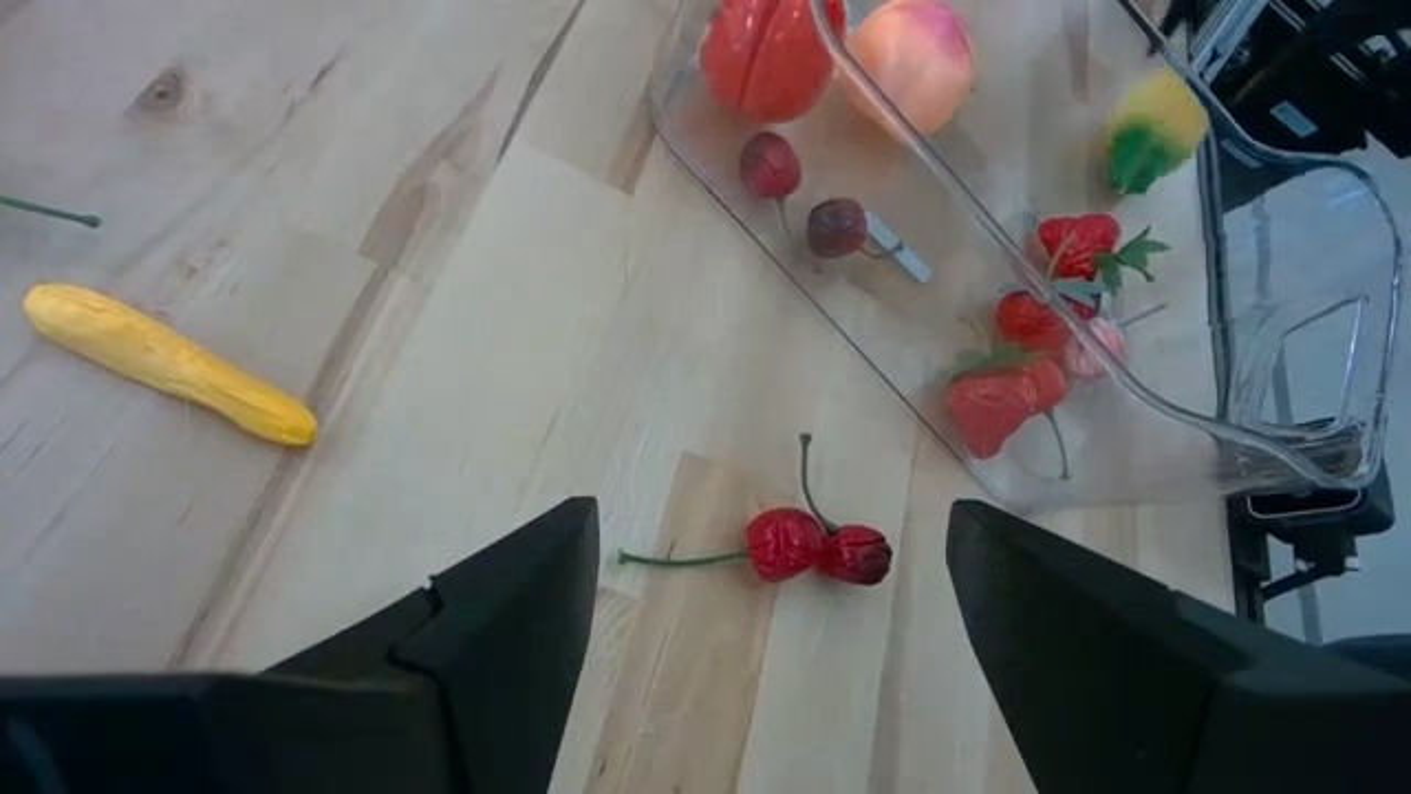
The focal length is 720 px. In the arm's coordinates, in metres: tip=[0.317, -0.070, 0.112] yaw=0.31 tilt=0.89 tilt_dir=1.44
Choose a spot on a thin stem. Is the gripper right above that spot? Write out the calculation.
Thin stem: pixel (91, 221)
Spot straight below the gripper: (569, 617)
Gap right in the picture ≈ -0.131 m
Gap up in the picture ≈ 0.087 m
Picture right, in the arm's axes = (cos(yaw), sin(yaw)) = (cos(0.31), sin(0.31)) = (0.952, 0.305)
Picture up, in the arm's axes = (-sin(yaw), cos(yaw)) = (-0.305, 0.952)
Move = gap right × picture right + gap up × picture up = -0.131 × (0.952, 0.305) + 0.087 × (-0.305, 0.952) = (-0.151, 0.043) m
Goal = tip + move = (0.317, -0.070) + (-0.151, 0.043) = (0.166, -0.027) m
Distance to move = √((-0.151)² + 0.043²) = 0.157 m
Lined up (within 0.02 m)? 0.157 ≥ 0.02, so no
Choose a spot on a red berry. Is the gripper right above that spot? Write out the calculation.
Red berry: pixel (772, 173)
Spot straight below the gripper: (569, 617)
Gap right in the picture ≈ 0.055 m
Gap up in the picture ≈ 0.158 m
Picture right, in the arm's axes = (cos(yaw), sin(yaw)) = (cos(0.31), sin(0.31)) = (0.952, 0.305)
Picture up, in the arm's axes = (-sin(yaw), cos(yaw)) = (-0.305, 0.952)
Move = gap right × picture right + gap up × picture up = 0.055 × (0.952, 0.305) + 0.158 × (-0.305, 0.952) = (0.004, 0.167) m
Goal = tip + move = (0.317, -0.070) + (0.004, 0.167) = (0.321, 0.097) m
Distance to move = √(0.004² + 0.167²) = 0.167 m
Lined up (within 0.02 m)? 0.167 ≥ 0.02, so no
